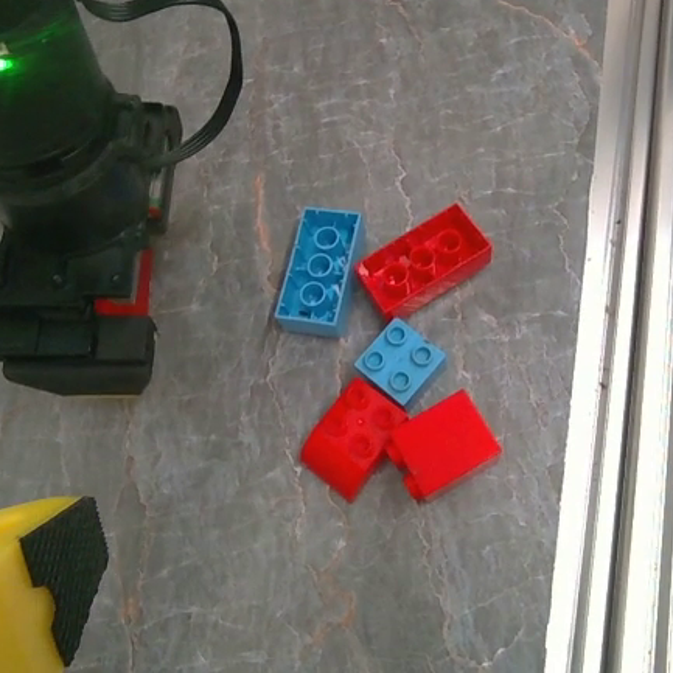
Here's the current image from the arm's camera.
### Is the bright red lego brick at pixel (448, 249) at a distance of more than 10 cm from the gripper's fingertips, in a straight line? (yes/no)
Yes.

### For the bright red lego brick at pixel (448, 249) to reach the location of the small light blue brick at pixel (400, 362), what distances along the camera's left/right, up/down and forward/back are needed? (Unit: cm) Positive means right and up and forward.
[-2.5, -5.6, -2.7]

